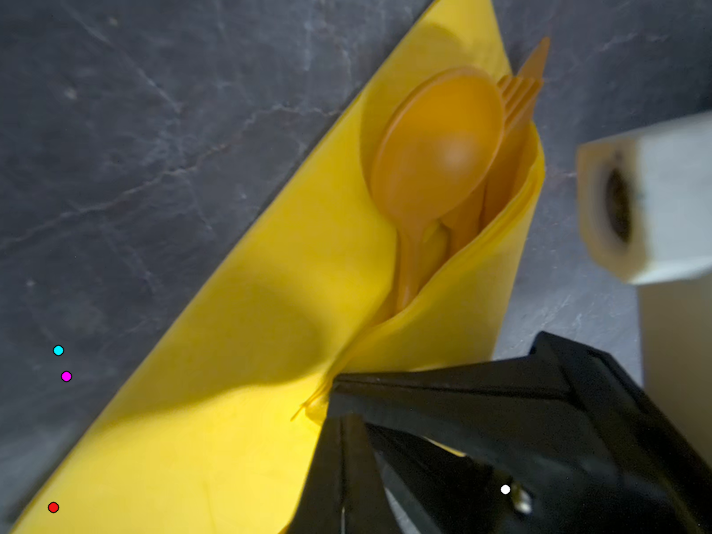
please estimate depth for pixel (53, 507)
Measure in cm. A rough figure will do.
8 centimetres
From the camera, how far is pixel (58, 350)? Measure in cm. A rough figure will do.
7 centimetres
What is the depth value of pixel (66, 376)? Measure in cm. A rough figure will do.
7 centimetres
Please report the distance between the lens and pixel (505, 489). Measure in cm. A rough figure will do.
9 centimetres
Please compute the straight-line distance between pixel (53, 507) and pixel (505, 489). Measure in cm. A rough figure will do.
13 centimetres
